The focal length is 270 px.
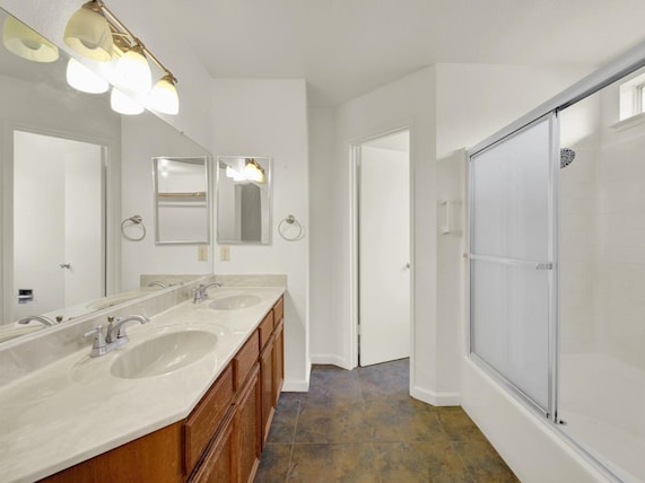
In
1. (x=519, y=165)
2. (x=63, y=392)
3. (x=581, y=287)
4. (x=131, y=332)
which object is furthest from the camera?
(x=581, y=287)

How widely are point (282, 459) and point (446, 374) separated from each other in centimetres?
126

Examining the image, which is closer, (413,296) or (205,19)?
(205,19)

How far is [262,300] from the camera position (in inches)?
70.5

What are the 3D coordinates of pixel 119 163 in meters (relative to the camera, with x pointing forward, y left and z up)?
(1.24, 0.92, 0.36)

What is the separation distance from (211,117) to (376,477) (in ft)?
8.59

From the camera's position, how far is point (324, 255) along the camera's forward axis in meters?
2.61

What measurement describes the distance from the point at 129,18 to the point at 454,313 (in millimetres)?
2599

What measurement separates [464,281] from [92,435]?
6.82ft

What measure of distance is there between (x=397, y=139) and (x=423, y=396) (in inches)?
86.6

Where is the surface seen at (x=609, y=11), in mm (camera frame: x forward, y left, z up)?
(1473, -1619, 1295)

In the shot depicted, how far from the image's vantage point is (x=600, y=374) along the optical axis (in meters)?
1.75

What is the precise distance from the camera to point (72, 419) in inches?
24.2

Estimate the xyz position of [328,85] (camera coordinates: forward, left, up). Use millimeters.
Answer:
(2230, -51, 1305)

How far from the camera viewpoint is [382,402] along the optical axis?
79.0 inches

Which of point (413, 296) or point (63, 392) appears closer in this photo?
point (63, 392)

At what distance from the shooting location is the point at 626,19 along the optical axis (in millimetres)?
1528

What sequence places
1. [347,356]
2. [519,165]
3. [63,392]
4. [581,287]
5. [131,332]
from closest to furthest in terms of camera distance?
1. [63,392]
2. [131,332]
3. [519,165]
4. [581,287]
5. [347,356]

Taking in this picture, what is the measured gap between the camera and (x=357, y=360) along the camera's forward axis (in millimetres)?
2579

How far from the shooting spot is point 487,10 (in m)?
1.49

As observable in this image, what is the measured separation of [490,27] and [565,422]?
218 centimetres

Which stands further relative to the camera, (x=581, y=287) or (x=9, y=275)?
(x=581, y=287)

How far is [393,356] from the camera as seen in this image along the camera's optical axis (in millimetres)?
2686
